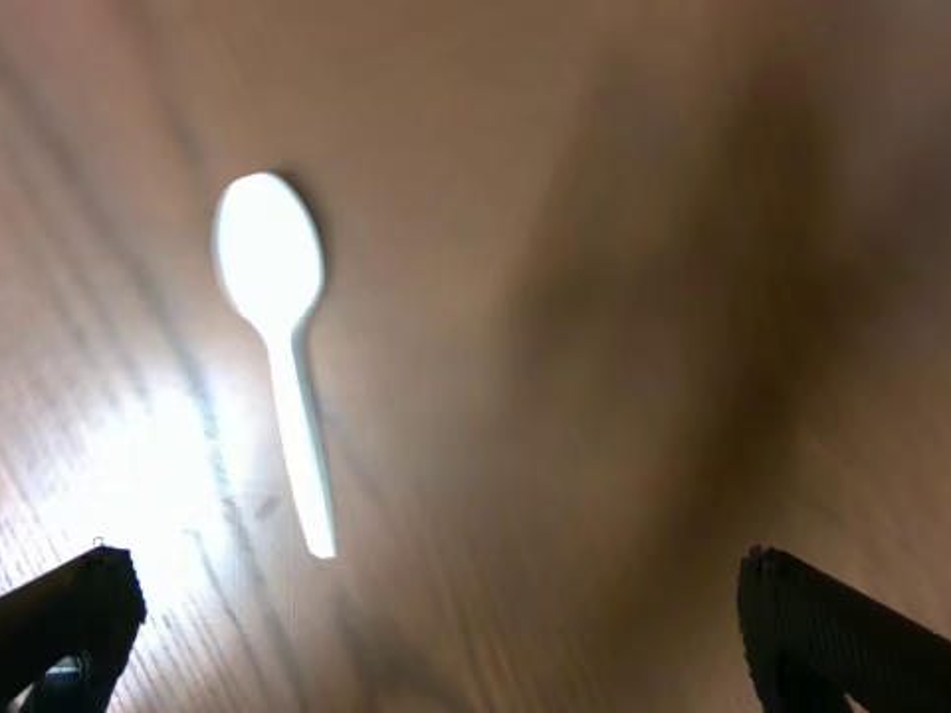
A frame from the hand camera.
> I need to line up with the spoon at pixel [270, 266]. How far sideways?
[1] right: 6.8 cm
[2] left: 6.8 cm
[2] left: 6.8 cm
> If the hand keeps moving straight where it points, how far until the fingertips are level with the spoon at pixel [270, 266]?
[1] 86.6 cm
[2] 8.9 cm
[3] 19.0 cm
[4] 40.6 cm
[3] 19.0 cm
